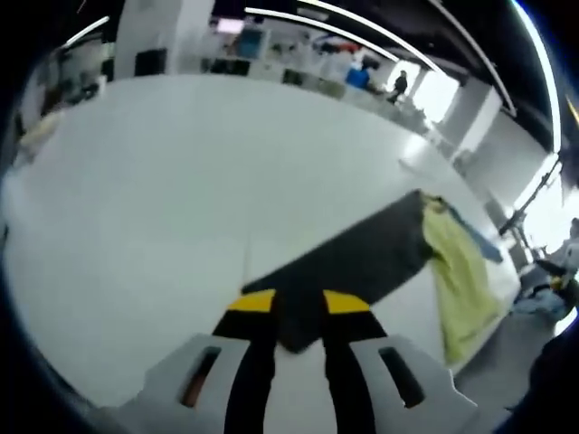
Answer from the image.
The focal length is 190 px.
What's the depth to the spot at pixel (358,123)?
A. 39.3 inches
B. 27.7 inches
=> B
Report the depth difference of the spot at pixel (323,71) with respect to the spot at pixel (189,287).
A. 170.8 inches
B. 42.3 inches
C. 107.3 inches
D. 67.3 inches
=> D
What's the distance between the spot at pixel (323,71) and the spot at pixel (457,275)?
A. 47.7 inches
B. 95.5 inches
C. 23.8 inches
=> B
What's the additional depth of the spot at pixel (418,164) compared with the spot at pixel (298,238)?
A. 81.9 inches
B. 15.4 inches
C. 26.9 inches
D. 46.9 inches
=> B
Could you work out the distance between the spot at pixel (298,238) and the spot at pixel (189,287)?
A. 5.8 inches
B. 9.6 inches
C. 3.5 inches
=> A
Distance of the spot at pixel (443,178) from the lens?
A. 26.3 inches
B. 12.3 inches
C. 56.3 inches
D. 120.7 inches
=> A
